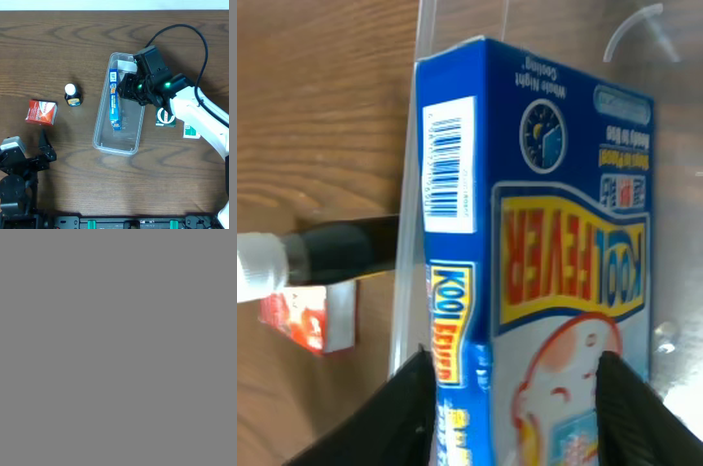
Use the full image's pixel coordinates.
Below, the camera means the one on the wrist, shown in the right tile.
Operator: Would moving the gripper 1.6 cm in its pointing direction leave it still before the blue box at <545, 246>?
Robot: yes
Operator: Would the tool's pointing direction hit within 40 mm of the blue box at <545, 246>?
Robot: yes
